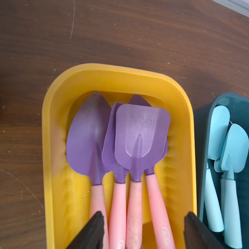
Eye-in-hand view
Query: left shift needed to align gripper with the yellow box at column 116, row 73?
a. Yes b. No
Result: a
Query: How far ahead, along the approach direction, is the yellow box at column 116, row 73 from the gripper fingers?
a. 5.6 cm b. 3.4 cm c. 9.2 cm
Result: c
